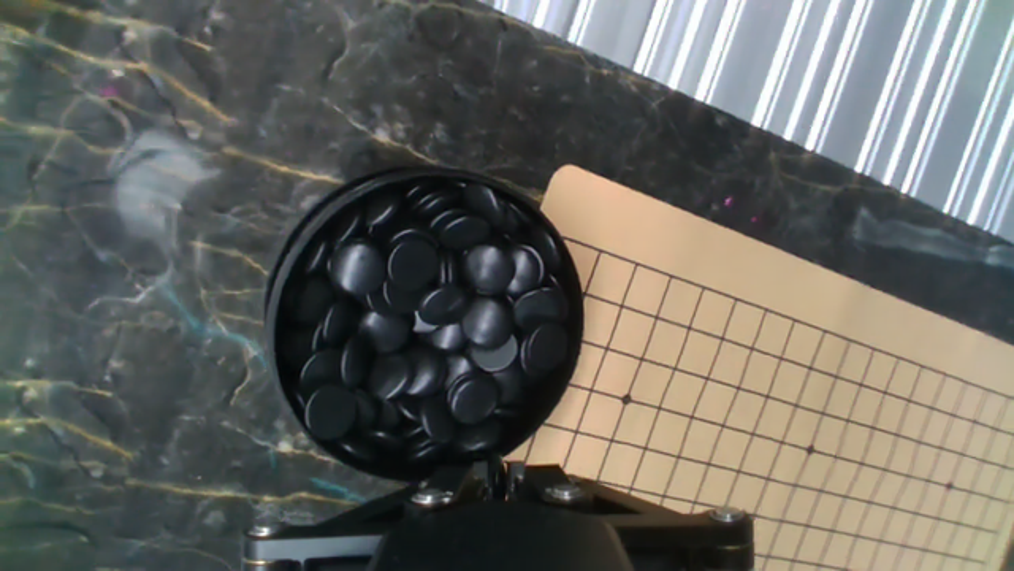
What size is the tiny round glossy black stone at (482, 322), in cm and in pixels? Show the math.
True size: about 2.2 cm
Edge pixels: (461, 322), (512, 322)
Size in pixels = 512 - 461 = 51 px
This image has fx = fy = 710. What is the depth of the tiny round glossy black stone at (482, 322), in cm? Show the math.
Depth = focal length * true size / size in pixels = 710 * 2.2 / 51 = 30.6 cm
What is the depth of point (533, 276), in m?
0.306
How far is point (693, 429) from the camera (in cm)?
40.6
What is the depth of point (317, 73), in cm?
30.3
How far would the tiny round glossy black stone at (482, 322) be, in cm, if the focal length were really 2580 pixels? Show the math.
Depth = focal length * true size / size in pixels = 2580 * 2.2 / 51 = 111.3 cm
